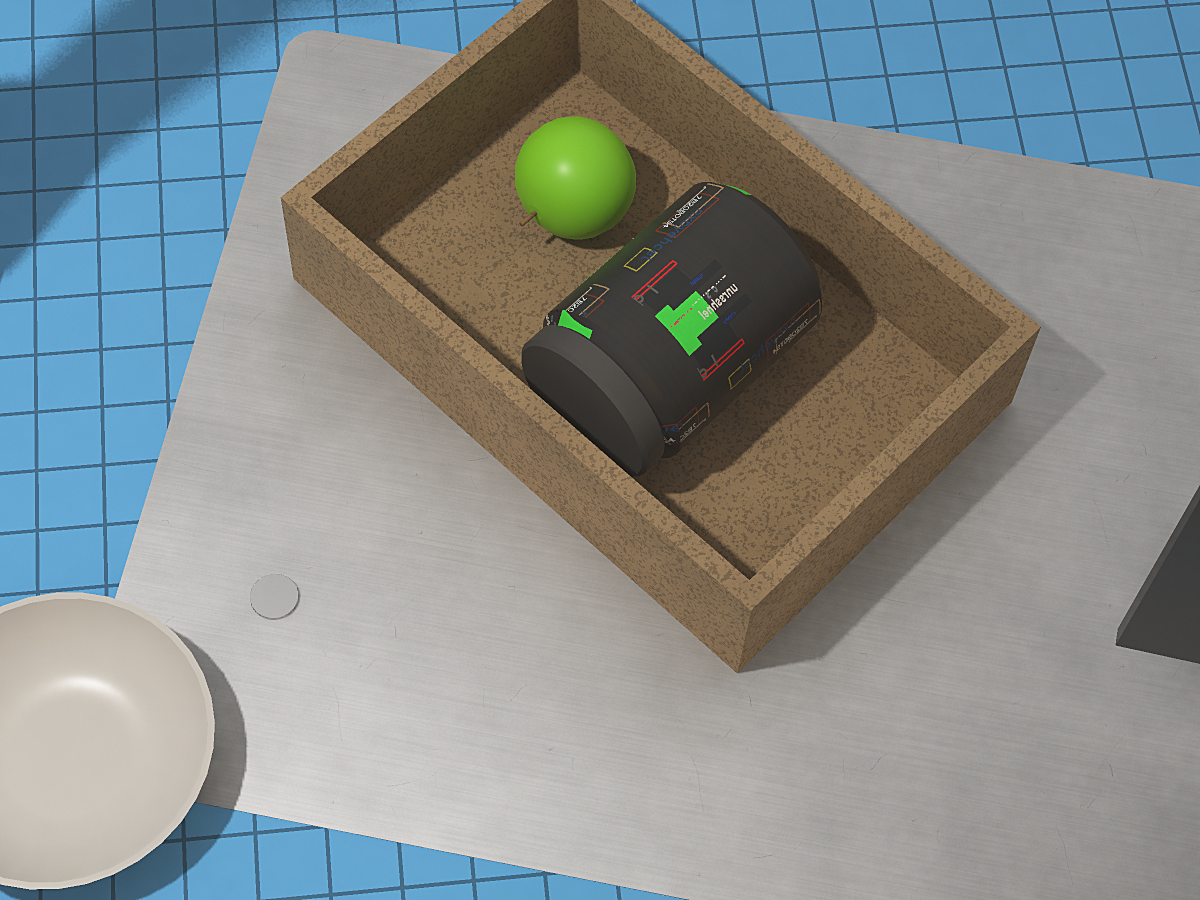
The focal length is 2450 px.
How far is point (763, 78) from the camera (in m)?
1.28
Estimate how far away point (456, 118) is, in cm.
121.7
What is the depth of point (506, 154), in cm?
125.4
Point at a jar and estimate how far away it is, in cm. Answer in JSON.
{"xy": [675, 325], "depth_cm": 111.3}
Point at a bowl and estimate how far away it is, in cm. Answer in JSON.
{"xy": [94, 737], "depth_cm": 110.6}
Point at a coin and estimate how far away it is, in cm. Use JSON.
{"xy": [274, 596], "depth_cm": 114.2}
